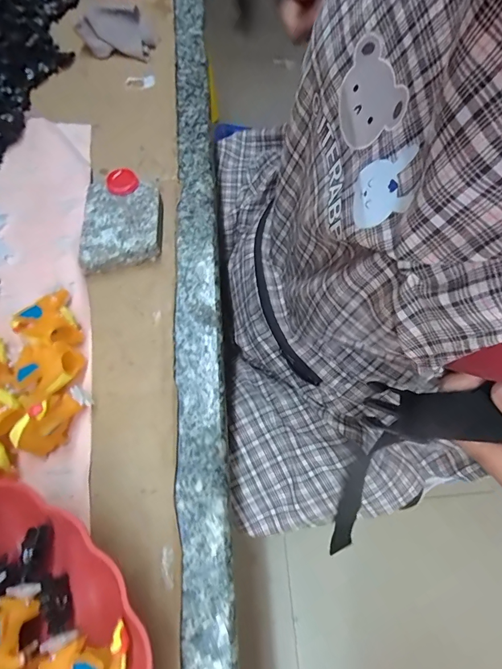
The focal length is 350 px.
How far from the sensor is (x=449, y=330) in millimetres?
154

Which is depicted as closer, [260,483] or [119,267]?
[119,267]

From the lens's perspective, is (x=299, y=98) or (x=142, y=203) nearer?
(x=299, y=98)

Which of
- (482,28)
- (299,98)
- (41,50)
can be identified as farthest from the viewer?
(41,50)

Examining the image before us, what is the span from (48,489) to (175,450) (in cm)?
8.1

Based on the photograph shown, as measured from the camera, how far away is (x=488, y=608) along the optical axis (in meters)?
0.874

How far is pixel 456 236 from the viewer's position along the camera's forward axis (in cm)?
13.7

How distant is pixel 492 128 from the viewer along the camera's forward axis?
0.113 metres

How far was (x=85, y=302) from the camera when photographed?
0.270 metres

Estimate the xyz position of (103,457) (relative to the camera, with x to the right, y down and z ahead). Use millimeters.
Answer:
(-99, 82, 236)

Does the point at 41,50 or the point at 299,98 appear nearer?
the point at 299,98

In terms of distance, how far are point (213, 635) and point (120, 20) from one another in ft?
1.776

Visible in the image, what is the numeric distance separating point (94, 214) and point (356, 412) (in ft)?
0.936

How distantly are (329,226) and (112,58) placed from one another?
0.358 meters

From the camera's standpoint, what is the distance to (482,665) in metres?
0.825

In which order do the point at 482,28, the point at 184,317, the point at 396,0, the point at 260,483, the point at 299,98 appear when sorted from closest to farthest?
the point at 482,28 → the point at 396,0 → the point at 299,98 → the point at 184,317 → the point at 260,483

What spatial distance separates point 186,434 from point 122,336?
8.9 centimetres

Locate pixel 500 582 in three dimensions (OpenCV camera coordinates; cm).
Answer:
(62.7, 62.3, 89.0)

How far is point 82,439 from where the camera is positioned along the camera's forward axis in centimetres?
23.9

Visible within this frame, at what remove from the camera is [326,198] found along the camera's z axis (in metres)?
0.209

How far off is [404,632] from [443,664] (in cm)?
9.9

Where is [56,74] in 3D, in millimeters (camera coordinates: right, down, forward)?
(-205, -275, 374)

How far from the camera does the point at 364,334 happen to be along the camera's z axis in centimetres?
22.5
